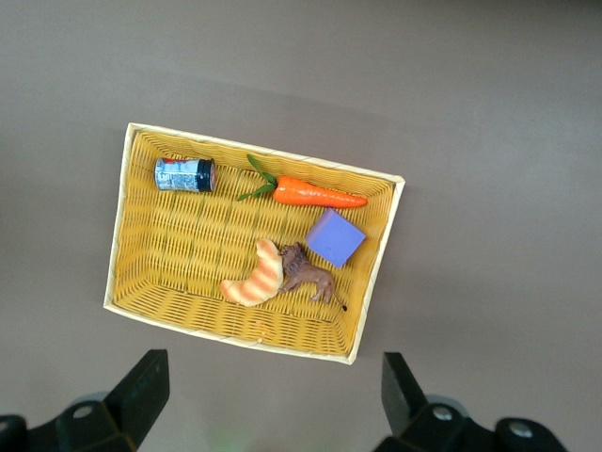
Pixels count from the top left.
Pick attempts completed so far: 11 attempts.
I want to know how far the yellow basket at (122, 235) is from the camera.
20.9 inches
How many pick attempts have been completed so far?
11 attempts
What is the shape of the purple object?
The purple object is shaped like a cube.
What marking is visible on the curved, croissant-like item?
Orange-brown stripes
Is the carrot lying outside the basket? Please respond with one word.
No
